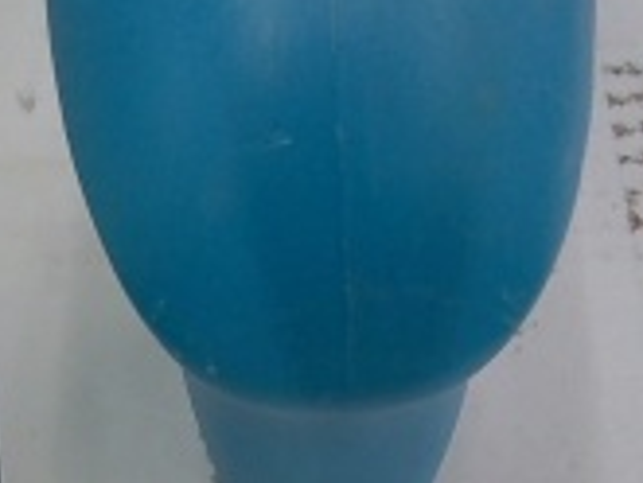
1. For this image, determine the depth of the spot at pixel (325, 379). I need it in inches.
2.9 in
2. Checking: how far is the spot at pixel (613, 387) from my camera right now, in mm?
228 mm
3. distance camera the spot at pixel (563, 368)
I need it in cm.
23.0 cm
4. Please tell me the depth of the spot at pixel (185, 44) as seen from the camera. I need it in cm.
6.9 cm
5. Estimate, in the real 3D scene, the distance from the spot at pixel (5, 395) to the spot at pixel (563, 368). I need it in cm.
15.2 cm
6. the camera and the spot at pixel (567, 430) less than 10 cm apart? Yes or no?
no
